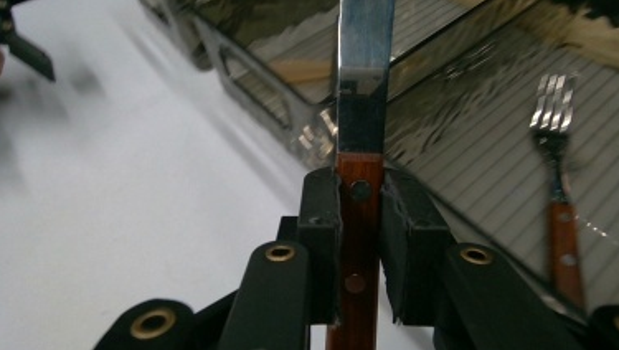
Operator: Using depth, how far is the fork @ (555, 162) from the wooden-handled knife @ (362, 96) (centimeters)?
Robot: About 20.5 cm apart.
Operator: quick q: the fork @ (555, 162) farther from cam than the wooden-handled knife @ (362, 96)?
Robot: yes
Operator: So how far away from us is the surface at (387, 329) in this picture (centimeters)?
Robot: Roughly 18.9 cm.
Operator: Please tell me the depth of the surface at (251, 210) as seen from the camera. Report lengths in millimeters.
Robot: Estimated at 242 mm.
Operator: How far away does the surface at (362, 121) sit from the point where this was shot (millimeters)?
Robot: The depth is 92 mm.
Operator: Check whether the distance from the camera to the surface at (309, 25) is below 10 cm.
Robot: no
